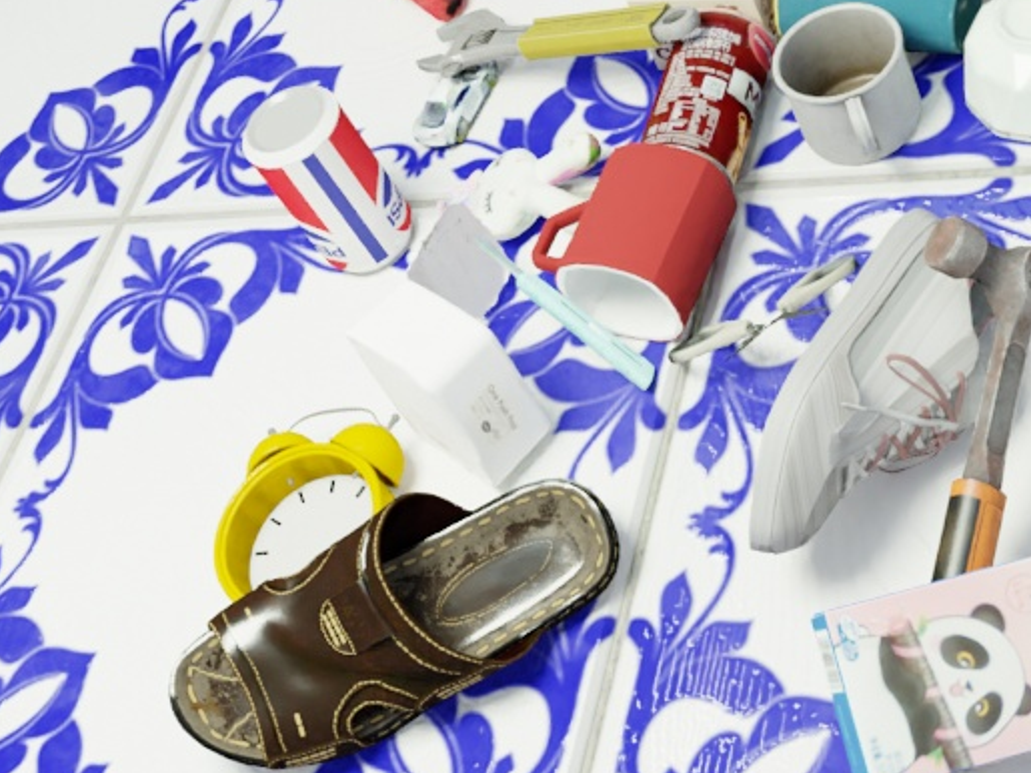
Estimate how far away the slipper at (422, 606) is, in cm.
102.2
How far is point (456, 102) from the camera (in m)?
1.331
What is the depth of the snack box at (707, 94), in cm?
121.1
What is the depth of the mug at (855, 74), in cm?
116.8
